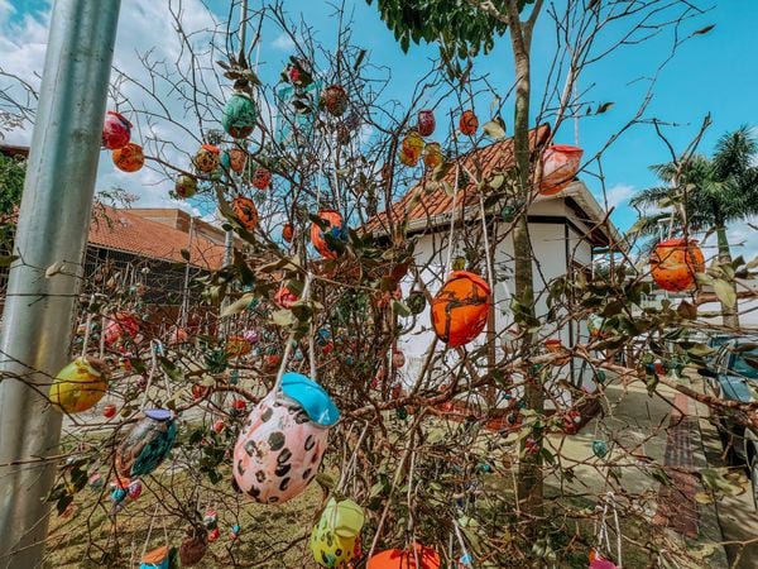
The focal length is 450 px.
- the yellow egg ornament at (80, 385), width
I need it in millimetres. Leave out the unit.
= 50
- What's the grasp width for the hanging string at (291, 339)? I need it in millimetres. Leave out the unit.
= 3
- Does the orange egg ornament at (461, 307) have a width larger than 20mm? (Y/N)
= Y
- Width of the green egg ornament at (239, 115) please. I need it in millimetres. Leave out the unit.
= 47
